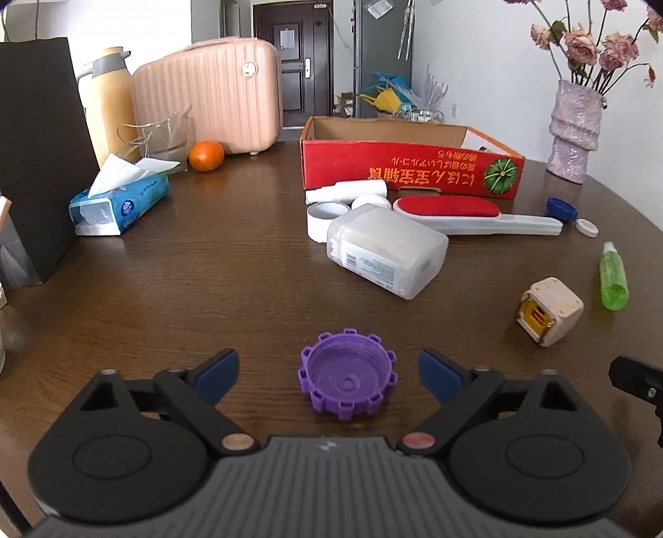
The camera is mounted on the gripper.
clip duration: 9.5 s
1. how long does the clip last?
the clip lasts 9.5 s.
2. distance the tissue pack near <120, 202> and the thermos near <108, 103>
14.6 inches.
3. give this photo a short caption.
a robot gripper faces a cluttered wooden table.
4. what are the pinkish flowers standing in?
a shiny, pale pinkish vase
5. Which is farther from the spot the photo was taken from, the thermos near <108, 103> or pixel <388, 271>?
The thermos near <108, 103>.
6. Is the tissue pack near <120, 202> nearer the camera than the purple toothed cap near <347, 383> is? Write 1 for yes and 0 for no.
0
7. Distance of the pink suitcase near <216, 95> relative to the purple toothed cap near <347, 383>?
21.4 inches.
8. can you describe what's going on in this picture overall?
a dark wooden table is covered with assorted household items, including a purple toothed piece, some white containers, a red box and a pack of tissues. a black gripper reaches in from the bottom edge. further back there's a pink case, a vase of flowers and a dark door.
